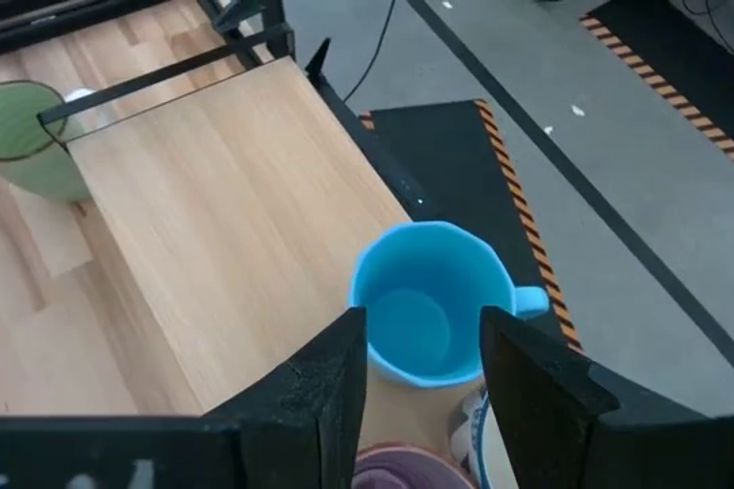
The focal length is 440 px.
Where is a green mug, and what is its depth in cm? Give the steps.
Location: (4, 137)
Endpoints: (14, 82), (25, 189)
Span in the image = √((25 - 14)² + (189 - 82)²) = 108 px
Real span ≈ 9.8 cm
Depth = focal length × real span / span in the image = 440 × 9.8 / 108 = 39.9 cm
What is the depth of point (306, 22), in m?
1.773
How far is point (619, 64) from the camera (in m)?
1.885
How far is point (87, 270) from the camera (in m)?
0.449
